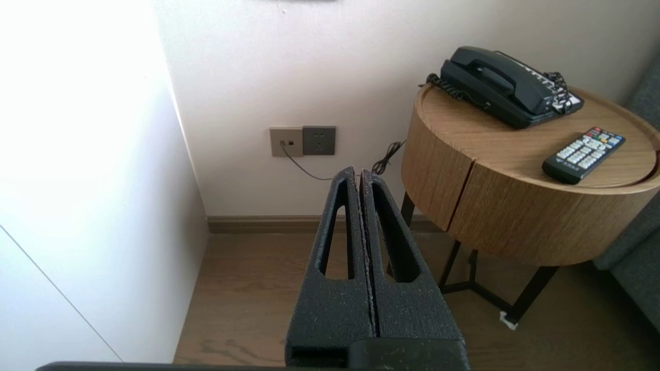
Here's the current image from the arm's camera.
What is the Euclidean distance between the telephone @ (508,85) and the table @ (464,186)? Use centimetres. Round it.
I get 21 cm.
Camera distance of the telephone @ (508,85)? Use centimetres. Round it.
58 cm or so.
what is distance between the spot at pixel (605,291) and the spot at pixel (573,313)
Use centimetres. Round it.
It comes to 15 cm.
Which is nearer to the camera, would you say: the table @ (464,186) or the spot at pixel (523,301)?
The closer one is the table @ (464,186).
